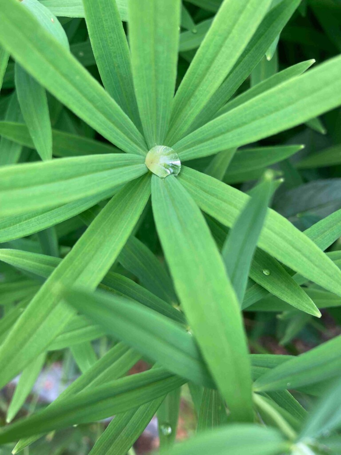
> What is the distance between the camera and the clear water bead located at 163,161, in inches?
I'd estimate 5.1 in.
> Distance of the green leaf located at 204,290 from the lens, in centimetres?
Depth: 10.2 cm.
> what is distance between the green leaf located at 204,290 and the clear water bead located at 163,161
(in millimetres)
approx 40 mm
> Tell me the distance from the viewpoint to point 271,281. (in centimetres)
13.6 cm or so.
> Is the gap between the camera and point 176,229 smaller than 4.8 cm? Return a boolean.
false
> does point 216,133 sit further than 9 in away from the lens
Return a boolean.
false
